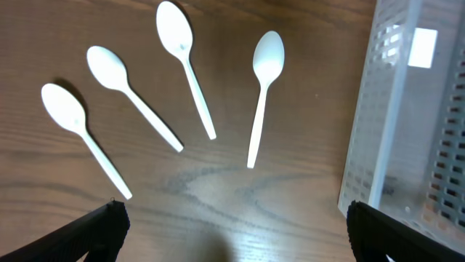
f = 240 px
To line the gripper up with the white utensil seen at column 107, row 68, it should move 16 centimeters to the left and 2 centimeters up.
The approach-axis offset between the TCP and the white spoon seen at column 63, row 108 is 20 centimeters.
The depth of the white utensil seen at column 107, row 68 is 29 centimeters.
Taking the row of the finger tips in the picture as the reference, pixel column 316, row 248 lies below it.
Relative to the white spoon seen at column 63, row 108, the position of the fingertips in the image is lower.
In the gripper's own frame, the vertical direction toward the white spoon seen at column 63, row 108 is down.
